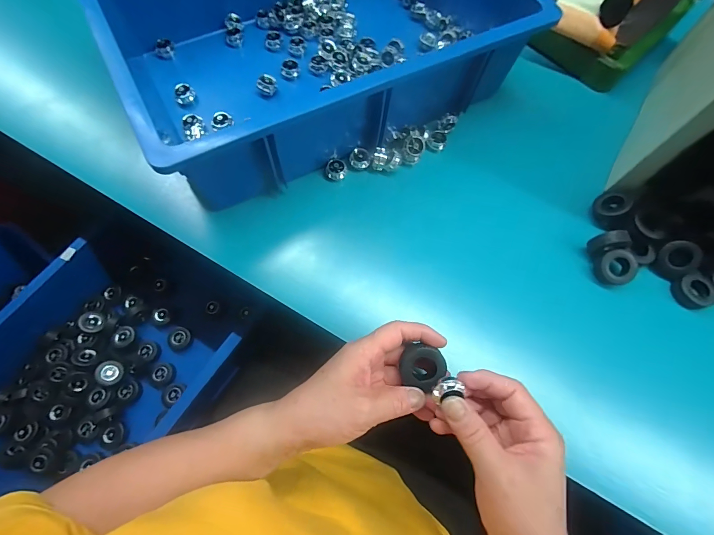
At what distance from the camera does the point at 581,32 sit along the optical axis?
0.46m

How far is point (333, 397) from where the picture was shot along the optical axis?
0.806ft

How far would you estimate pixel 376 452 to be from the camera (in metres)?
0.49

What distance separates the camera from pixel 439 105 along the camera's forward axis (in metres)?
0.41

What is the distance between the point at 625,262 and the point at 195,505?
44.4 centimetres

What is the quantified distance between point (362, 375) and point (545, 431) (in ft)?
0.44

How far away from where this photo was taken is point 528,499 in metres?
0.22

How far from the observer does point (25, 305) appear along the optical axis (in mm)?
499

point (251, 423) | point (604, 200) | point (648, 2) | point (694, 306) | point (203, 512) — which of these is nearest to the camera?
point (203, 512)

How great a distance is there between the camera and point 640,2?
0.49 meters

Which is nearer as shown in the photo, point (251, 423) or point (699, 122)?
point (251, 423)

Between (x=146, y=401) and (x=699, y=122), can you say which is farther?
(x=146, y=401)

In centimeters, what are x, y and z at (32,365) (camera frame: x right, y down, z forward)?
(-50.3, 15.2, 52.9)

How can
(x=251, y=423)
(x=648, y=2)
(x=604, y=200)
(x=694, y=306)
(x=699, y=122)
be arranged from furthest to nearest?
(x=648, y=2), (x=604, y=200), (x=694, y=306), (x=699, y=122), (x=251, y=423)

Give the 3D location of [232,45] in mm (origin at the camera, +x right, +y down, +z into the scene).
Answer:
(-172, -306, 471)

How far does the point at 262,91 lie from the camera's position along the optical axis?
0.43 metres

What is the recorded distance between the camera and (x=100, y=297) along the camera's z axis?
57.2 cm

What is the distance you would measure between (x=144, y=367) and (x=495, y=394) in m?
0.54

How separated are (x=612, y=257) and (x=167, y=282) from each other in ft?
2.12

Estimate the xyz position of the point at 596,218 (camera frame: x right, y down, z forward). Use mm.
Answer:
(285, -58, 408)

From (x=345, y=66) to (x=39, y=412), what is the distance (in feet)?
2.21

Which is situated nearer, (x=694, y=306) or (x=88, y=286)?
(x=694, y=306)

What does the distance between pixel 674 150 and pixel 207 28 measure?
61.3 cm
